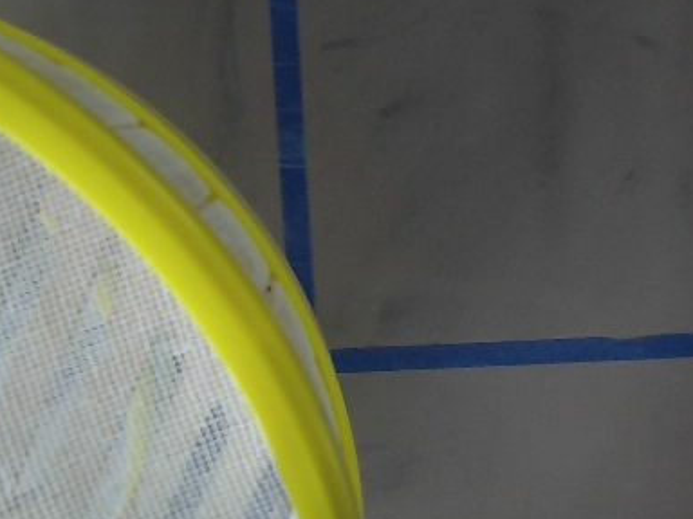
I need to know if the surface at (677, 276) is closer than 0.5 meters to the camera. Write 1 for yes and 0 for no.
1
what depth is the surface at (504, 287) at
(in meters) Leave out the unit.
0.325
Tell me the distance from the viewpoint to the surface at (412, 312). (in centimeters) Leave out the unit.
32.6
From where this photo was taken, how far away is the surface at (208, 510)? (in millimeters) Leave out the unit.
145
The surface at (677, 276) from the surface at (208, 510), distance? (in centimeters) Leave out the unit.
23.9
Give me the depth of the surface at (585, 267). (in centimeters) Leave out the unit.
32.5
